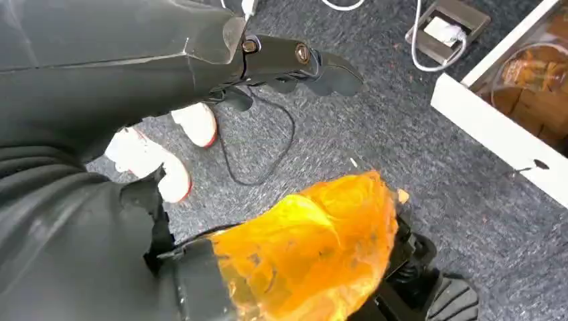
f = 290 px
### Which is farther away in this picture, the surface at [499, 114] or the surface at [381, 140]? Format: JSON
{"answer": "surface at [381, 140]"}

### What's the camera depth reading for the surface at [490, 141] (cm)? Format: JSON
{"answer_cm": 50.1}

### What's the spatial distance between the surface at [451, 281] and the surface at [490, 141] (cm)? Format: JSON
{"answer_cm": 26.9}

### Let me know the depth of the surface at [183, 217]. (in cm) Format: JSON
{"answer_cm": 81.9}

